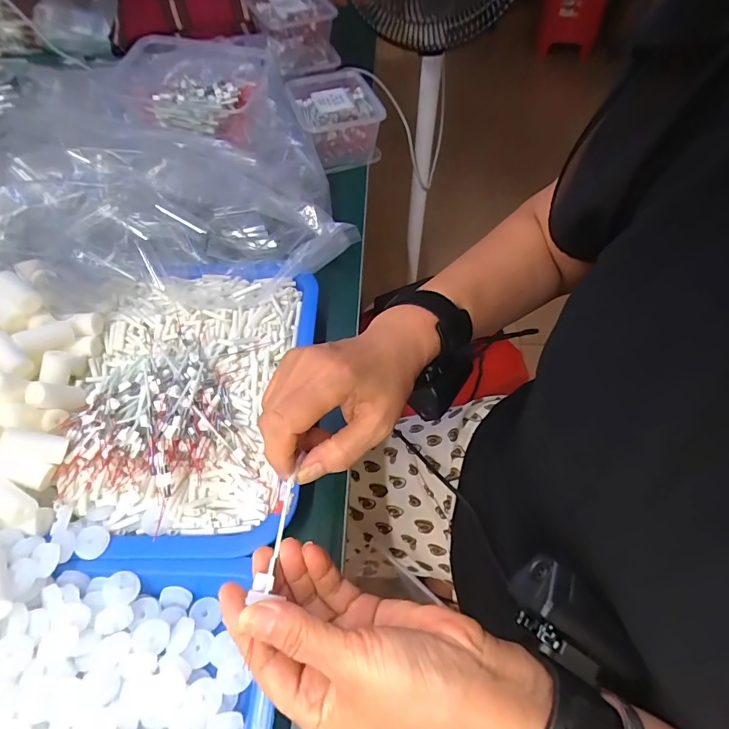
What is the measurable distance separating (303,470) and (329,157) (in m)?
0.510

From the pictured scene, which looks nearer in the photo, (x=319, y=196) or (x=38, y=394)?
(x=38, y=394)

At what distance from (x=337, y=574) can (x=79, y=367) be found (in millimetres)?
294

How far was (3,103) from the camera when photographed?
709 millimetres

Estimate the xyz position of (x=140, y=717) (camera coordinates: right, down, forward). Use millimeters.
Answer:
(-130, 205, 255)

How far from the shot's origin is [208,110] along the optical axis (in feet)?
1.554

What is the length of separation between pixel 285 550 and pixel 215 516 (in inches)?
4.00

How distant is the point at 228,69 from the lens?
543mm

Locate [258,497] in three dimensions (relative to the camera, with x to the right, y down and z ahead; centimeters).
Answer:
(-8.1, 10.1, 33.5)

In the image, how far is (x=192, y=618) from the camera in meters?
0.294

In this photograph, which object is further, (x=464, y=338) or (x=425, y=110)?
(x=425, y=110)

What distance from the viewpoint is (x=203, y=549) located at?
0.999 ft

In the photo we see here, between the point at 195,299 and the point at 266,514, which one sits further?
the point at 195,299

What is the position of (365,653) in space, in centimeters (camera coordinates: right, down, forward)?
(0.1, 13.1, 19.9)

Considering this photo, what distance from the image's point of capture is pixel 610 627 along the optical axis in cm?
23.0

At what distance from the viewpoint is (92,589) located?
0.957 feet

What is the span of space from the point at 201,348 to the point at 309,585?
23.9cm

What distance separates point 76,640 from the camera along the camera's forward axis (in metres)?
0.272

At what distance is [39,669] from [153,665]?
6.2cm

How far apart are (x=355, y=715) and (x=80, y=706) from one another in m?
0.174

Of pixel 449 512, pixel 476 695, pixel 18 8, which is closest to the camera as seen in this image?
pixel 476 695

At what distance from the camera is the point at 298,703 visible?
0.690 feet

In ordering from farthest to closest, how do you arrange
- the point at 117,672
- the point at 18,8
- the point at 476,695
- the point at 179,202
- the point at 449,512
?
the point at 18,8, the point at 449,512, the point at 179,202, the point at 117,672, the point at 476,695
